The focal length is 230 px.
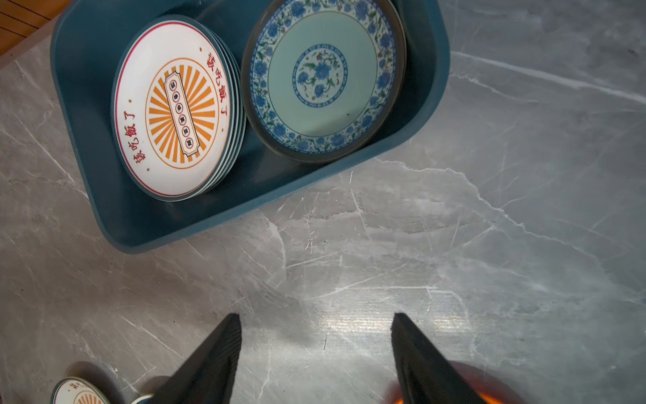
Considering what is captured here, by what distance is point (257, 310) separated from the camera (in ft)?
0.915

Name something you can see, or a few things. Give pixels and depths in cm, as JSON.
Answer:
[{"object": "blue patterned plate", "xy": [321, 76], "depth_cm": 21.3}, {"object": "dark teal plastic bin", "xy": [87, 70], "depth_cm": 26.4}]

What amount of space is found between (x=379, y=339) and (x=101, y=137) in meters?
0.379

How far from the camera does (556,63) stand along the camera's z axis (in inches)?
7.08

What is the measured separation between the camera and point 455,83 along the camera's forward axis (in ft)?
0.658

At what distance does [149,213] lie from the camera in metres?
0.280

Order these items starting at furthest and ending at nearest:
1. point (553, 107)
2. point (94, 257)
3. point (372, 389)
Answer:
point (94, 257), point (372, 389), point (553, 107)

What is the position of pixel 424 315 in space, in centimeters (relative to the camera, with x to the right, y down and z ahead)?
(10.7, 11.0, 22.3)

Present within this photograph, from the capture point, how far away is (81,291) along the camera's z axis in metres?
0.377

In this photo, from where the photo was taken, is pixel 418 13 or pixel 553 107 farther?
pixel 553 107

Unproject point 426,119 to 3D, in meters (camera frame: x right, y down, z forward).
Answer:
(0.070, -0.045, 0.144)

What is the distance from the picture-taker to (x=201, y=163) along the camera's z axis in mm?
245

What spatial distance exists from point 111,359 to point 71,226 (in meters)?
0.215

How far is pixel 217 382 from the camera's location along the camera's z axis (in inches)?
2.99

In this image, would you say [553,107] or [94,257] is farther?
[94,257]

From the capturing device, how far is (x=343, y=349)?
0.250 metres

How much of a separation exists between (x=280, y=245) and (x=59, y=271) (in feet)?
1.396

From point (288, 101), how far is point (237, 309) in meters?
0.242
